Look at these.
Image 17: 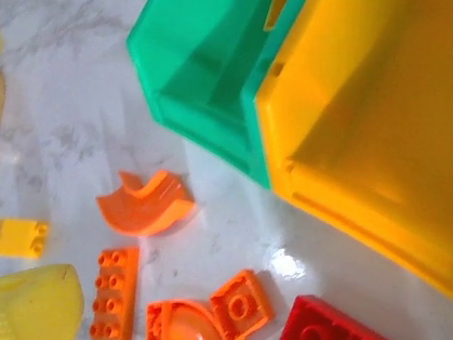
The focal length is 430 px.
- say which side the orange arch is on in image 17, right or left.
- Left
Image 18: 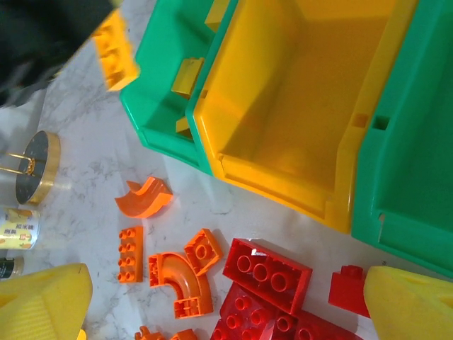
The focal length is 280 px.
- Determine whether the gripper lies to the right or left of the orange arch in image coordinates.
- Right
